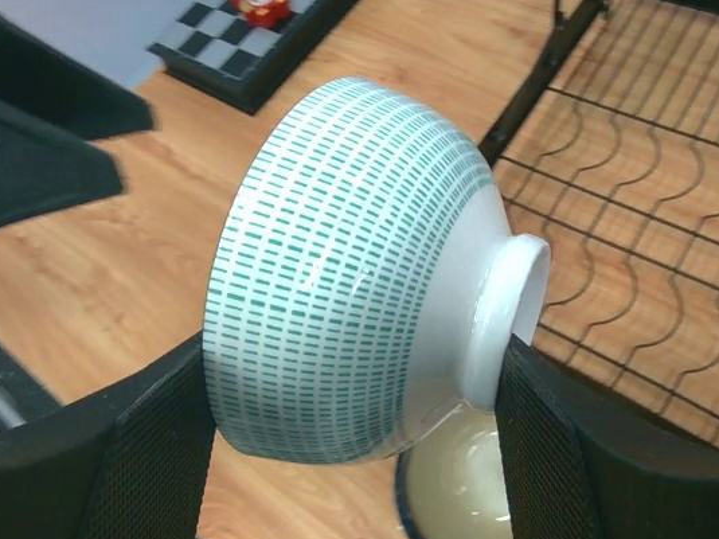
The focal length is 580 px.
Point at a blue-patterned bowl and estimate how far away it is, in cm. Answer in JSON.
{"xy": [378, 281], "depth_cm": 12.0}
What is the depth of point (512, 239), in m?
0.145
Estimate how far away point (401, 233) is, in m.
0.123
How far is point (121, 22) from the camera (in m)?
0.687
